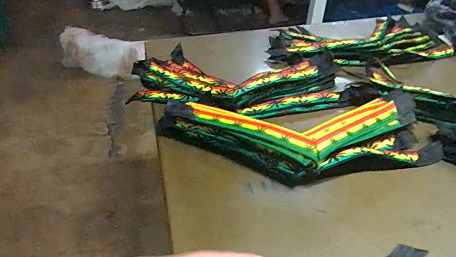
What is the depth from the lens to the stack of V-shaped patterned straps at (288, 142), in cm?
46.7
